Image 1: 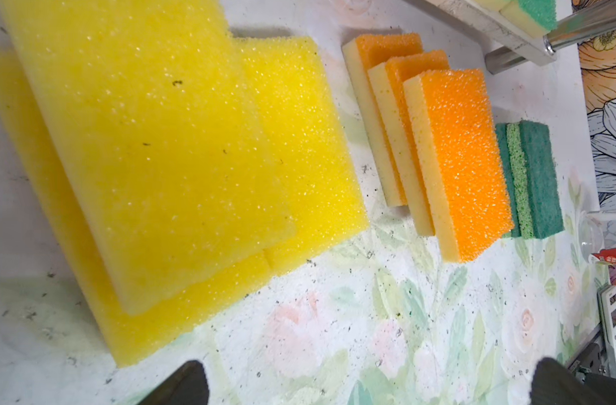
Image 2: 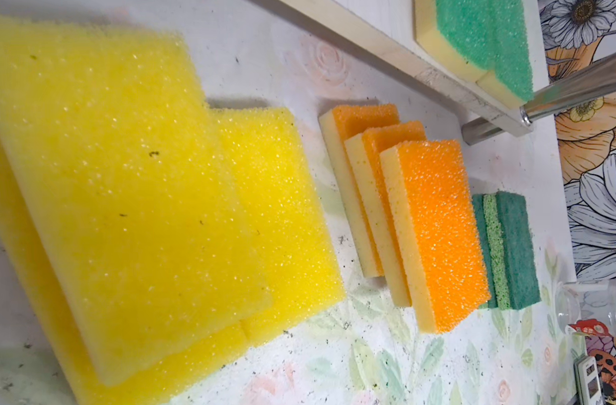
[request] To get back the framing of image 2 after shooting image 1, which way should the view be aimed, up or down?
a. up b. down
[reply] a.
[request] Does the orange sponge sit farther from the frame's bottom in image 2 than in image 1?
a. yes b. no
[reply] b.
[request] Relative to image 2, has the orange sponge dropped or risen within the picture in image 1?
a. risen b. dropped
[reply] a.
